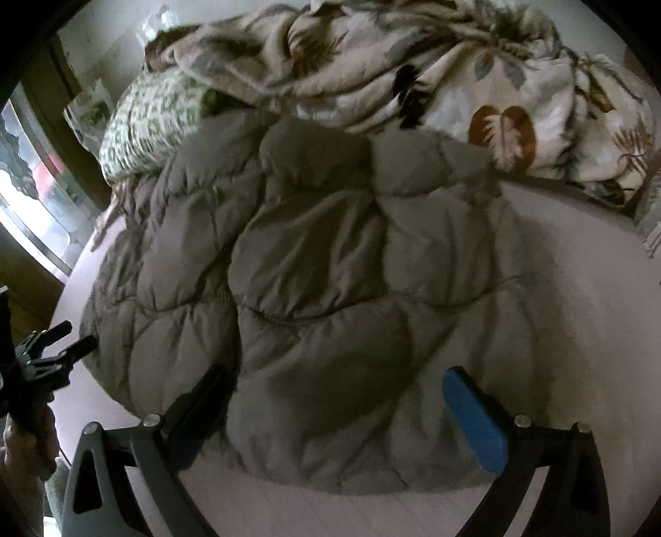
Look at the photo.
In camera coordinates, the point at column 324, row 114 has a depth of 30 cm.
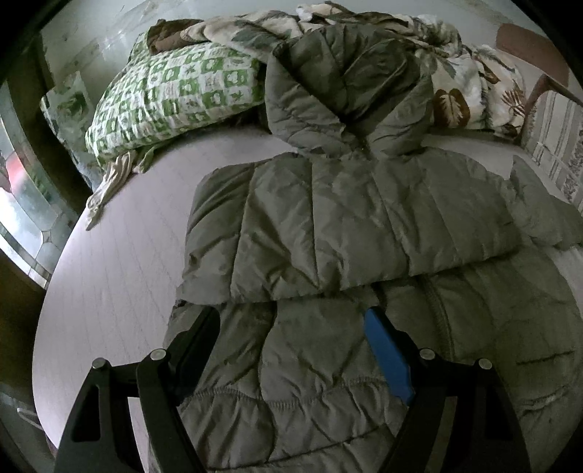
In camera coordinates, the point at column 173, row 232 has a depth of 30 cm.
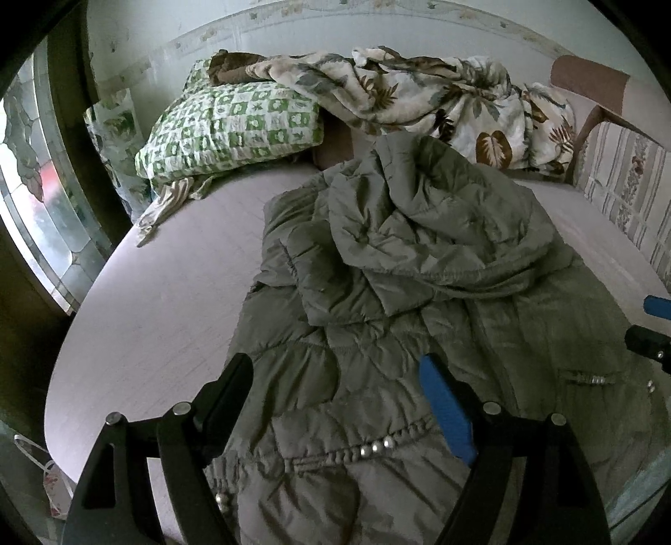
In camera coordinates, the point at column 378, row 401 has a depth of 19 cm.
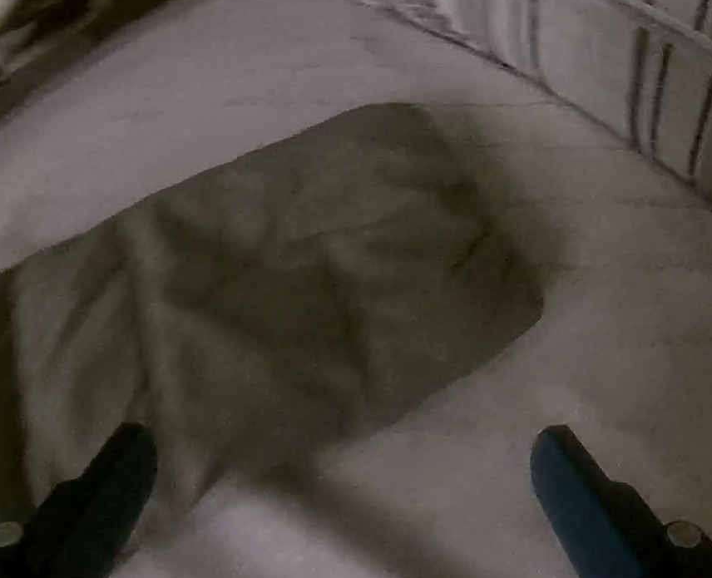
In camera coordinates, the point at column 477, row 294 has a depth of 18 cm.
